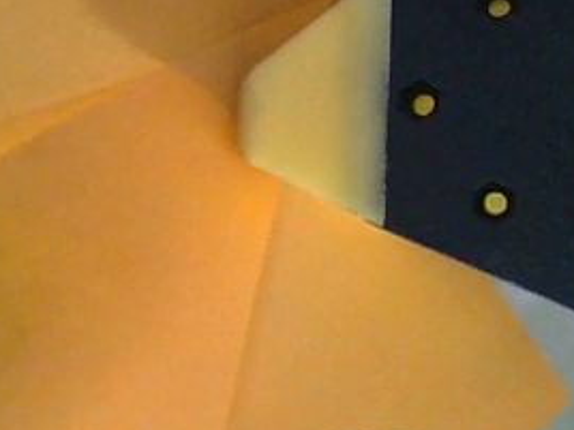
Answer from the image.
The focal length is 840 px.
Operator: Measure how much further back the spot at <405, 426> is relative to the spot at <504, 277>. Measure in centimetres. Round it.
Robot: 7 centimeters.
Operator: I want to know how far the spot at <133, 345> is from the camera. Measure in centimetres. Round it.
Robot: 14 centimeters.
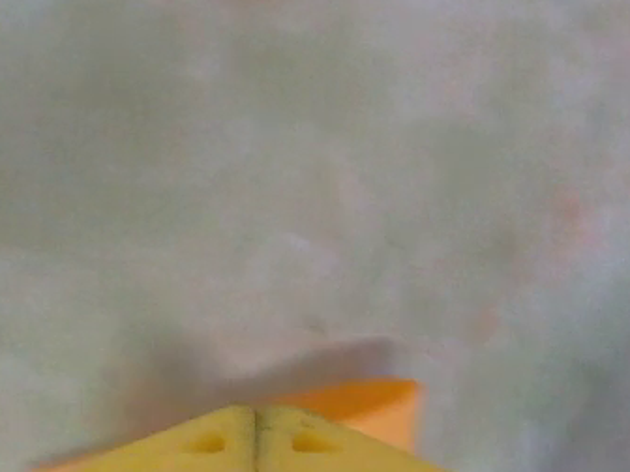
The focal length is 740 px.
Operator: I want to know how far the spot at <464, 160> is from the camera. Measure in centimetres. Round it.
Robot: 20 centimeters.
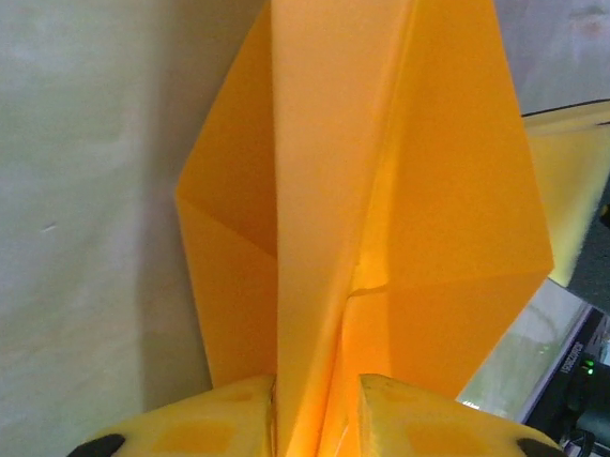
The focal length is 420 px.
Operator: I want to know how far the spot at <191, 2> is from the camera. Measure in centimetres. Round it.
Robot: 7 centimeters.
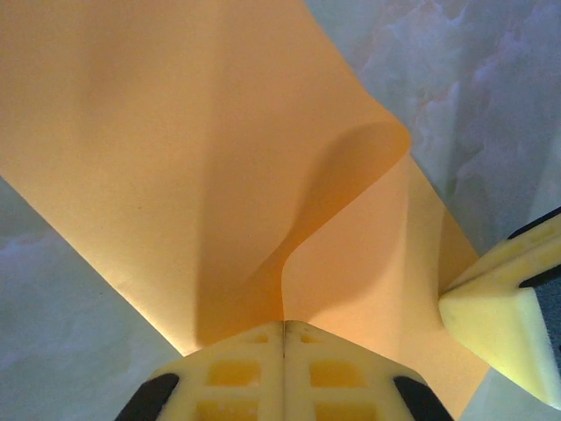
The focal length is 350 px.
Operator: I want to know how far the spot at <87, 244> is from the camera. Measure in centimetres. Round it.
Robot: 9 centimeters.
